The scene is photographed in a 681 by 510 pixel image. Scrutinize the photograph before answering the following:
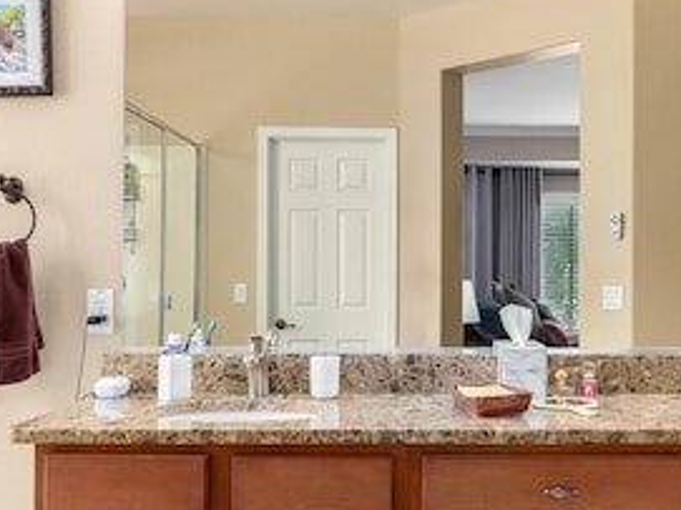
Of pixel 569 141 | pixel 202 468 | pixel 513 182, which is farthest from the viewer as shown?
pixel 513 182

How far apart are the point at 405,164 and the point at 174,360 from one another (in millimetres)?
841

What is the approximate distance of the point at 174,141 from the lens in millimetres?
2609

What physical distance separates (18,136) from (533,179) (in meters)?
1.64

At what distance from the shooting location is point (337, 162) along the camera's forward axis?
8.48 feet

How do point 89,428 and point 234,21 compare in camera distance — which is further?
point 234,21

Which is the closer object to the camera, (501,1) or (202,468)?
(202,468)

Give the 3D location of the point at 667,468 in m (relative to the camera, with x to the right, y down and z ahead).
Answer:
(0.71, 0.46, 1.87)

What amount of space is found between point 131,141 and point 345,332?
2.60 ft

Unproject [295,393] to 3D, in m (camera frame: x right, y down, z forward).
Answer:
(-0.12, 0.38, 2.52)

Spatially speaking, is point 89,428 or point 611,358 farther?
point 611,358

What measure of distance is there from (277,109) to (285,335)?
0.64 metres

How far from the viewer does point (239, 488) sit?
196 cm

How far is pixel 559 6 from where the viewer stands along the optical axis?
2.57 meters

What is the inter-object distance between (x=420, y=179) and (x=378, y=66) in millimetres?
348

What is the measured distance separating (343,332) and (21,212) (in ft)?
3.10

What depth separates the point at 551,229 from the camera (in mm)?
2822

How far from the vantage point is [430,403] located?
231 cm

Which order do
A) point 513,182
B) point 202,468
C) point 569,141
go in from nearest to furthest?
point 202,468, point 569,141, point 513,182

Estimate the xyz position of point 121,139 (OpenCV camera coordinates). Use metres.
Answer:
(-0.59, -0.32, 2.58)

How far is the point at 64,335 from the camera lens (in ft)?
8.52

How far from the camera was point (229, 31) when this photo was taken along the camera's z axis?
2.60 m

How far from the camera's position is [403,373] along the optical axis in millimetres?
2509
